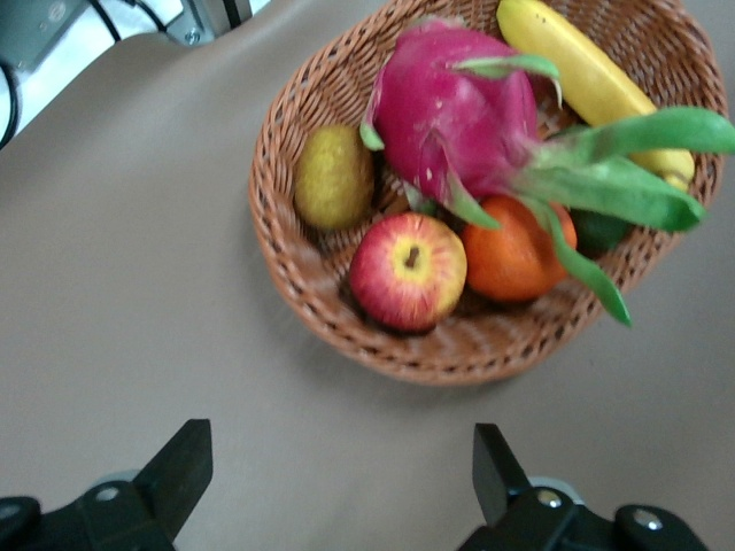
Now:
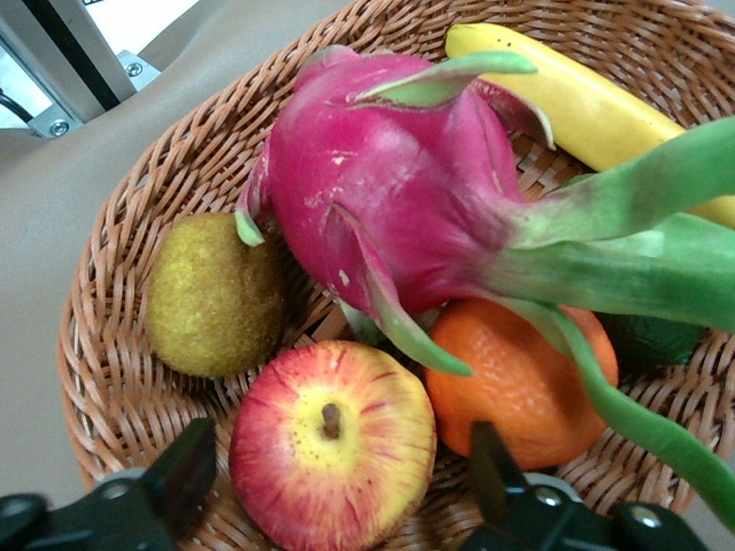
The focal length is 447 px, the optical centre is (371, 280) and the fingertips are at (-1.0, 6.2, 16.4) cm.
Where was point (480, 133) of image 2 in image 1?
[520, 96]
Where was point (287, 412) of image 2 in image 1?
[390, 250]
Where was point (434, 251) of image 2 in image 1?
[484, 165]
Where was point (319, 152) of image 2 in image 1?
[427, 97]
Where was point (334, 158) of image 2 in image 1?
[437, 103]
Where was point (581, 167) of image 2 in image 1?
[576, 117]
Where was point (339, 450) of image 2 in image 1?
[418, 271]
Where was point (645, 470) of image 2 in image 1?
[577, 302]
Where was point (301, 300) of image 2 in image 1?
[378, 189]
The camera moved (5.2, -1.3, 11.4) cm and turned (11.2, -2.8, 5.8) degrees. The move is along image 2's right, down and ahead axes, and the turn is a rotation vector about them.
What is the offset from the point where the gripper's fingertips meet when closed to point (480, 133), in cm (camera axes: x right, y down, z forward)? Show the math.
Match in image 1: (520, 96)
Lens distortion: small
With the camera's turn undone = (520, 96) rotated by (-11.2, 2.8, -5.8) degrees = (520, 175)
Shift in y = 175 - 133 = 42 px
Pixels from centre = 175 - 280 = -105 px
Depth = (focal length · move down - pixels from centre · move ahead) / shift = (447 · (-1.3) - (-105) · 11.4) / 42 = (-581.1 - (-1197)) / 42 = 615.9 / 42 = 14.7 cm
Right of the camera = (x - centre x) · depth / focal length = (480 - 371) · 14.7 / 447 = 3.6 cm
Down from the camera = (y - centre y) · depth / focal length = (133 - 280) · 14.7 / 447 = -4.8 cm
From the fingertips = (right, down, depth) - fingertips = (3.6, -4.8, 14.7) - (-1.0, 6.2, 16.4) = (4.6, -11.0, -1.7) cm
Between the fingers? no
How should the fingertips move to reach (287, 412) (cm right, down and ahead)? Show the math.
Match in image 1: (390, 250)
Lens distortion: small
With the camera's turn undone = (390, 250) rotated by (-11.2, 2.8, -5.8) degrees = (413, 335)
Shift in x = 413 - 287 = 126 px
Pixels from centre = 413 - 371 = 42 px
Depth = (focal length · move right - pixels from centre · move ahead) / shift = (447 · 5.2 - 42 · 11.4) / 126 = (2324.4 - 478.8) / 126 = 1845.6 / 126 = 14.6 cm
Right of the camera = (x - centre x) · depth / focal length = (287 - 371) · 14.6 / 447 = -2.7 cm
Down from the camera = (y - centre y) · depth / focal length = (412 - 280) · 14.6 / 447 = 4.3 cm
From the fingertips = (right, down, depth) - fingertips = (-2.7, 4.3, 14.6) - (-1.0, 6.2, 16.4) = (-1.7, -1.9, -1.8) cm
Between the fingers? no
